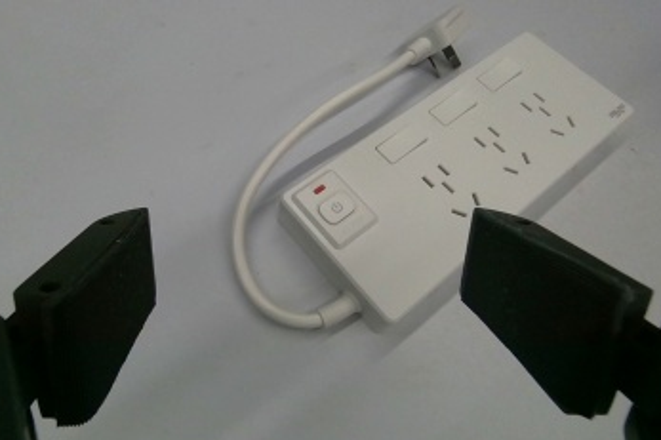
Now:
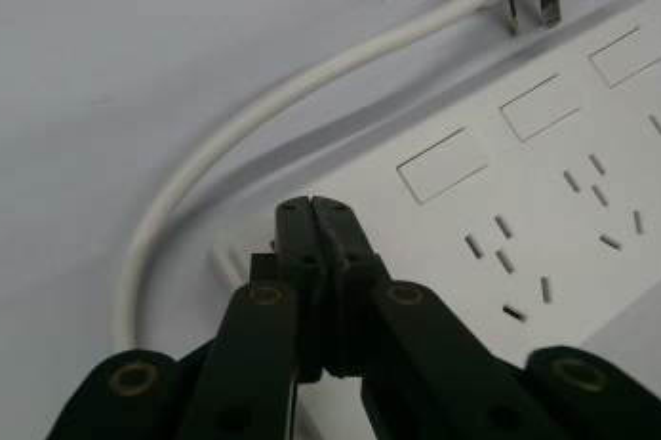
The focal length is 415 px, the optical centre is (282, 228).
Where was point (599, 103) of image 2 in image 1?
[488, 100]
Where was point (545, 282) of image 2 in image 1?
[475, 195]
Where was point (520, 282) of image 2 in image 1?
[459, 197]
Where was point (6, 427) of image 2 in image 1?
[179, 319]
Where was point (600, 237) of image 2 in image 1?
[504, 168]
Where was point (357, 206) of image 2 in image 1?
[355, 171]
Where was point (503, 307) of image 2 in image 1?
[452, 211]
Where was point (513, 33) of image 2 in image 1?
[437, 76]
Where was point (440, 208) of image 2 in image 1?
[404, 165]
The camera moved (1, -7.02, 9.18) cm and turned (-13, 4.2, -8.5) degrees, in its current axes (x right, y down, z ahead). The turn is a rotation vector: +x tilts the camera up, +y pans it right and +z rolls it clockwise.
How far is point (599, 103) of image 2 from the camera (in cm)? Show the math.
Match in image 1: (488, 100)
Lens distortion: small
Without the rotation = (488, 100) rotated by (13, -4.2, 8.5) degrees = (493, 28)
Parallax in x = 493 − 599 = -106 px
Pixels from centre = 493 − 282 = 211 px
Depth = (focal length × move right − pixels from centre × move ahead) / parallax = (415 × 1 − 211 × 9.18) / (-106) = (415 − 1936.98) / (-106) = -1521.98 / (-106) = 14.4 cm
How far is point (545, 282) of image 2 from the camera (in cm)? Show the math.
Match in image 1: (475, 195)
Lens distortion: small
Without the rotation = (475, 195) rotated by (13, -4.2, 8.5) degrees = (455, 127)
Parallax in y = 127 − 282 = -155 px
Pixels from centre = 127 − 228 = -101 px
Depth = (focal length × move down − pixels from centre × move ahead) / parallax = (415 × (-7.02) − (-101) × 9.18) / (-155) = (-2913.3 − (-927.18)) / (-155) = -1986.12 / (-155) = 12.8 cm
